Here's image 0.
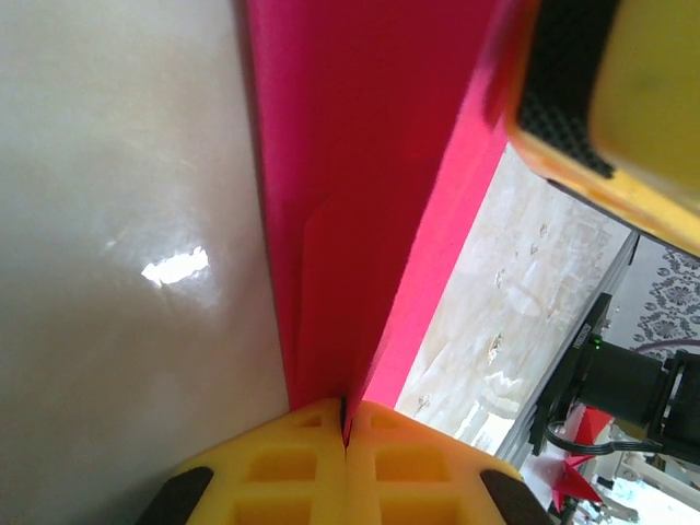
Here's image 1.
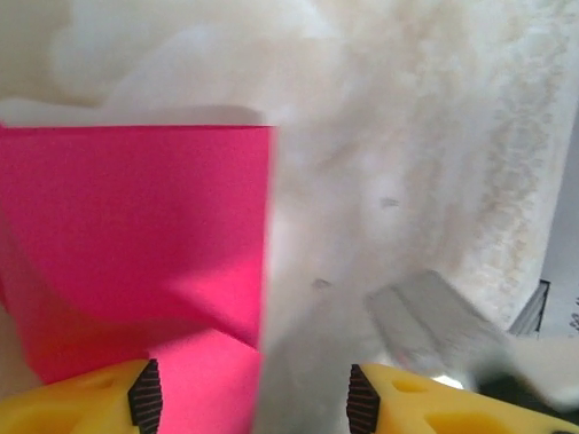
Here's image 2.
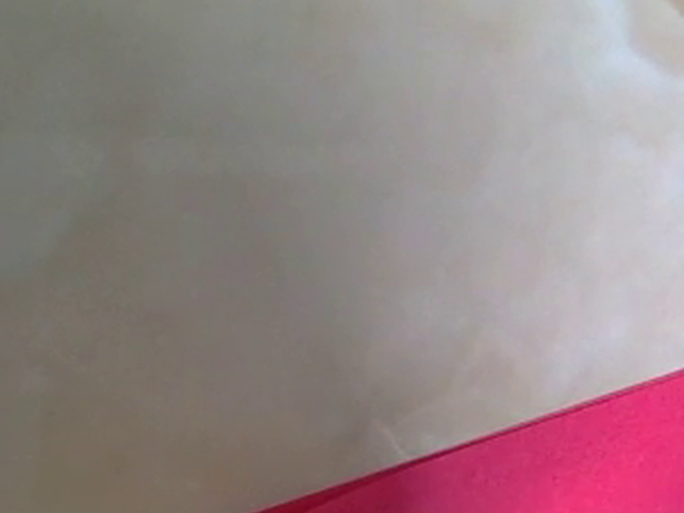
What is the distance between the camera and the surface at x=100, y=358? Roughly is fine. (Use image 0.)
2 inches
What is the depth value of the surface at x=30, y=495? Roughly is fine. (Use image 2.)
3 inches
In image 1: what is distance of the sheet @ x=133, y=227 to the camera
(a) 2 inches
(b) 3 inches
(b) 3 inches
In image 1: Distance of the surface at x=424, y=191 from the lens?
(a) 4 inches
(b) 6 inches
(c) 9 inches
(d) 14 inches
(c) 9 inches
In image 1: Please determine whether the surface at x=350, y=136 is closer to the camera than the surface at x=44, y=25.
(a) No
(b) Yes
(a) No
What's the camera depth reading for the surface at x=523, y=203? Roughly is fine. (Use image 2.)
4 inches
